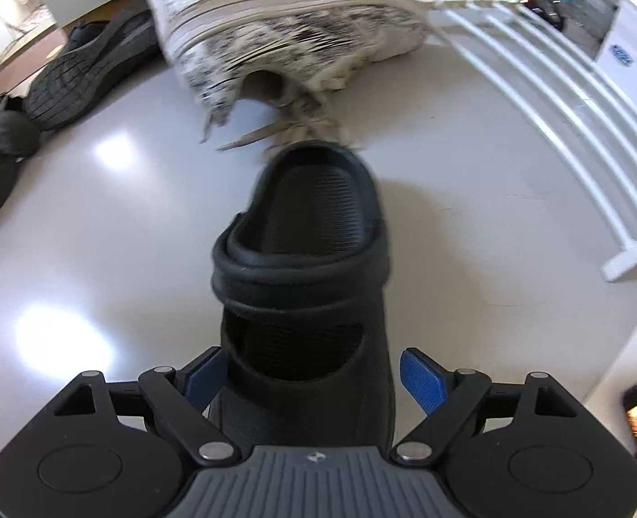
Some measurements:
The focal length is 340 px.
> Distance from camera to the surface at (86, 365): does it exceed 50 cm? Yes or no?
No
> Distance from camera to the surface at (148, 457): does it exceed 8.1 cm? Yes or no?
No
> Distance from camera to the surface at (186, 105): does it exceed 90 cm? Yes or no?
No
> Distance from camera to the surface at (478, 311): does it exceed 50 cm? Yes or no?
No
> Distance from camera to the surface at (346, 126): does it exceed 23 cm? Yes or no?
Yes
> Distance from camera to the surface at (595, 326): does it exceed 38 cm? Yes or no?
No
